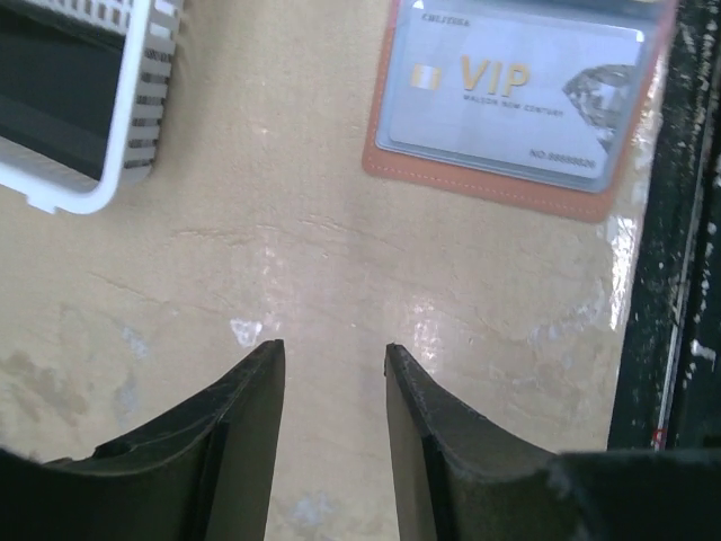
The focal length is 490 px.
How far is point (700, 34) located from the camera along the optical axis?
0.186 metres

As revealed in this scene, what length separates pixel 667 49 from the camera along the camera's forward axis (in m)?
0.183

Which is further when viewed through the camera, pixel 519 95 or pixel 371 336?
pixel 371 336

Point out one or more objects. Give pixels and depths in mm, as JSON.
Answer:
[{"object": "white tray", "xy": [65, 201], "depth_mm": 207}, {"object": "pale blue-grey VIP card", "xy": [510, 90], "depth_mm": 187}, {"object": "black card", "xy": [32, 90], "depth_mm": 208}]

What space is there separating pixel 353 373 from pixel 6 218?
0.691 ft

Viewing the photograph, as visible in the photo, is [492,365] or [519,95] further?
[492,365]

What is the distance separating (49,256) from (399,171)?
20.0cm

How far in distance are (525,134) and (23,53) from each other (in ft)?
0.700

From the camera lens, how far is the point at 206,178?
0.770 feet

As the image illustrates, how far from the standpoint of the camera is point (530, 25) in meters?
0.180

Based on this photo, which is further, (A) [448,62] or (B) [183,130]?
(B) [183,130]

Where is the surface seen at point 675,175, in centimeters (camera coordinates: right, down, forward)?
(13.2, -4.0, 20.2)

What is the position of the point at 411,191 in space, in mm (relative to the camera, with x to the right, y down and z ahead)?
(23, -35, 215)

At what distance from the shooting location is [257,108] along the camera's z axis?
221 mm

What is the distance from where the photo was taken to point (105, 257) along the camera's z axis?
0.258 metres

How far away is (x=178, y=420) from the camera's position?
8.6cm

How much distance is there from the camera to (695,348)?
0.663 feet

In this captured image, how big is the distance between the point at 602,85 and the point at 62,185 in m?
0.224
